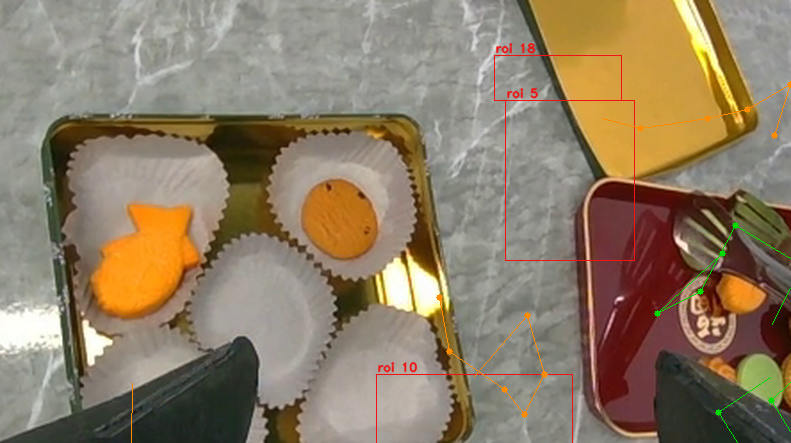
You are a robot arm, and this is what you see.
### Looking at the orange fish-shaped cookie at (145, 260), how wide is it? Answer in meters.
About 0.036 m across.

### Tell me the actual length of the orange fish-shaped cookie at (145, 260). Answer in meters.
Around 0.061 m long.

